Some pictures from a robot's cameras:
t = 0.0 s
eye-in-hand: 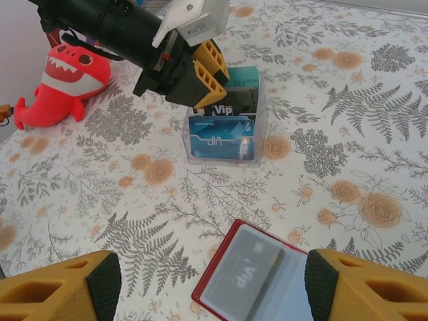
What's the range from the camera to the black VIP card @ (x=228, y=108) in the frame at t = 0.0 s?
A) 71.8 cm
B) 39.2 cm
B
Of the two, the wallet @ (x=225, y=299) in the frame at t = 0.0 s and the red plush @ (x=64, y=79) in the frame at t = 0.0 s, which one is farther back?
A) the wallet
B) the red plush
B
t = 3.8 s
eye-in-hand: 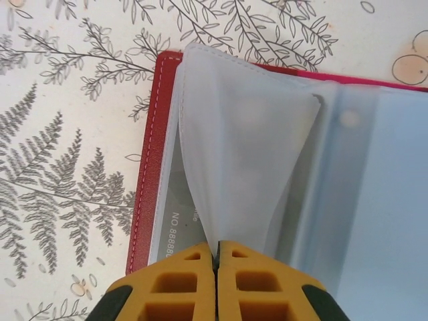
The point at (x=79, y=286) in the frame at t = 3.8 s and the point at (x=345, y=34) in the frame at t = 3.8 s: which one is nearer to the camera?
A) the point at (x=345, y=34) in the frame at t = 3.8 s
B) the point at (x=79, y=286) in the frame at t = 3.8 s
A
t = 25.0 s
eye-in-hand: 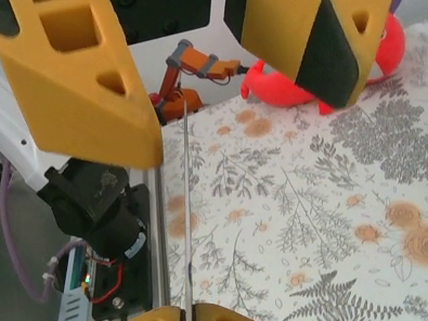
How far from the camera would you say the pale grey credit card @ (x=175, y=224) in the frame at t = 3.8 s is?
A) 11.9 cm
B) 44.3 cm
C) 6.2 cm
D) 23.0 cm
A
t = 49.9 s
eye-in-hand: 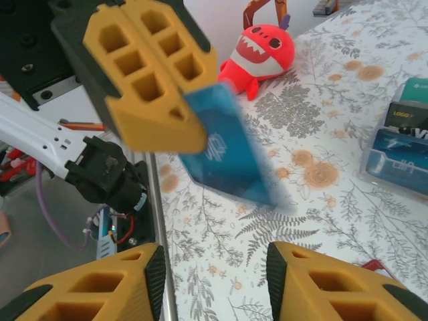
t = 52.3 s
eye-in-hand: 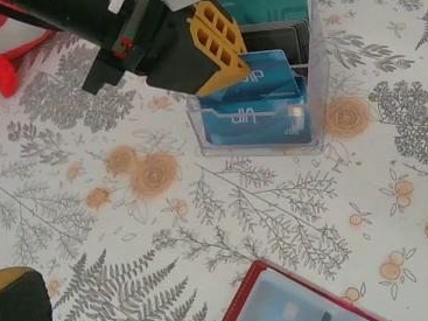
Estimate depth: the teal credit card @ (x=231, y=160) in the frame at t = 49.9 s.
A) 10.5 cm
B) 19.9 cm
A
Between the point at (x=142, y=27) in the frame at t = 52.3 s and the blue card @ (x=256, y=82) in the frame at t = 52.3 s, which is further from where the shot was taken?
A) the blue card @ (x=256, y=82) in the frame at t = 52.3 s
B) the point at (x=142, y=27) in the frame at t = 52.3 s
A
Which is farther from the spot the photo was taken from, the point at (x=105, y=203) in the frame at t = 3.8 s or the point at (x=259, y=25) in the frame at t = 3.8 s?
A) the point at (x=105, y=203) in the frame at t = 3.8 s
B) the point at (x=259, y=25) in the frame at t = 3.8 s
A
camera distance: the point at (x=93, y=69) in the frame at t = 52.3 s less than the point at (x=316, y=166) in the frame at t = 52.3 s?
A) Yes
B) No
A
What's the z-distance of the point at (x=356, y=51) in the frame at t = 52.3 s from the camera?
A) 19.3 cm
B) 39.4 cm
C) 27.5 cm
B
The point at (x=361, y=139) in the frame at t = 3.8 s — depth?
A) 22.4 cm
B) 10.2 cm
B
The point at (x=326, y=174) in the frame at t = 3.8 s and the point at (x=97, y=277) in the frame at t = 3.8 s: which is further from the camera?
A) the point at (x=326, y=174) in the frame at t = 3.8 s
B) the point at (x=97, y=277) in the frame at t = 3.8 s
B
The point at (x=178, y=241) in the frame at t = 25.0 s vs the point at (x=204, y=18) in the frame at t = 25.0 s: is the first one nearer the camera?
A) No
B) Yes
A
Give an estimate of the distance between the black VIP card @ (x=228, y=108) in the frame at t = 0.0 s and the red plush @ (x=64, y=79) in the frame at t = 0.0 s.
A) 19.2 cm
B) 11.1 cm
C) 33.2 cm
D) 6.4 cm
C
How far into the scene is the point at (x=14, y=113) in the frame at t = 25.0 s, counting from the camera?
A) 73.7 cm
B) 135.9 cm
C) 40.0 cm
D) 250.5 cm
C
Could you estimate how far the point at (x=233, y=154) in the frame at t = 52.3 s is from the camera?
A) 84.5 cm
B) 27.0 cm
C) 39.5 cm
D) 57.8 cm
C
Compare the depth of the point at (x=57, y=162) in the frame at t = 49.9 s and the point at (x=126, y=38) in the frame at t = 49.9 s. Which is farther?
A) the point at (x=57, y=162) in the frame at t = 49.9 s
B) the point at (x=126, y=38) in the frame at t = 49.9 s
A
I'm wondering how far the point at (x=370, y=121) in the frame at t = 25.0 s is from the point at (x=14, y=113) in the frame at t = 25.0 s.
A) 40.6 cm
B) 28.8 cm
A
